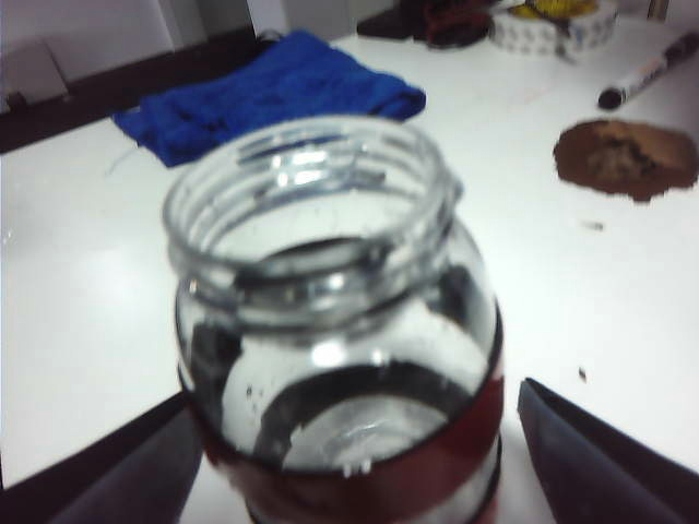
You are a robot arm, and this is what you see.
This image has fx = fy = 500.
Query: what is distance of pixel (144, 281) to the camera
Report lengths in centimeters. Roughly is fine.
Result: Measured from the camera, pixel (144, 281) is 28 cm away.
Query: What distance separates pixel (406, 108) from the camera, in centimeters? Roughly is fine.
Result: The z-distance from the camera to pixel (406, 108) is 39 cm.
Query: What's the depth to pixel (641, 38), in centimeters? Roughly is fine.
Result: The depth of pixel (641, 38) is 48 cm.
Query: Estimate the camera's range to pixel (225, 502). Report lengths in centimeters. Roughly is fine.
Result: Pixel (225, 502) has a depth from the camera of 17 cm.
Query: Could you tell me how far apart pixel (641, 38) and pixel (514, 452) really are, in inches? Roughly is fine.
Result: As the crow flies, pixel (641, 38) to pixel (514, 452) is 18 in.
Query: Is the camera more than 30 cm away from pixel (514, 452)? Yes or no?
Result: no
